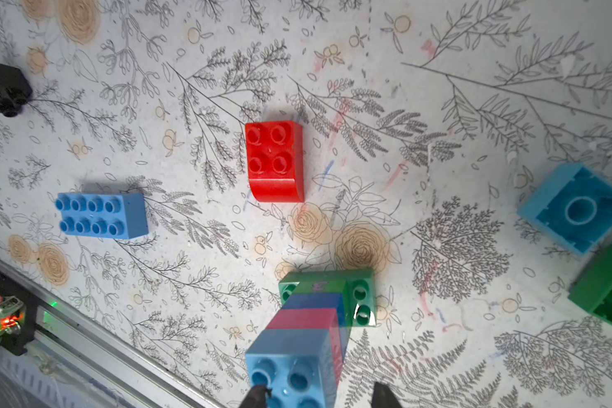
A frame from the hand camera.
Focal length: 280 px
Moving the center of a region of interest from the curved green brick at (354, 283) over to the light blue brick at (97, 216), is the horizontal move to the right or left? Answer: left
A lid slides in horizontally and hides the curved green brick at (354, 283) only after hiding the light blue brick at (97, 216). From which side of the image does it enter: right or left? Answer: left
With y measured downward from the top of the image, whose center has the lower y number, the light blue brick at (97, 216) or the curved green brick at (354, 283)? Answer: the light blue brick
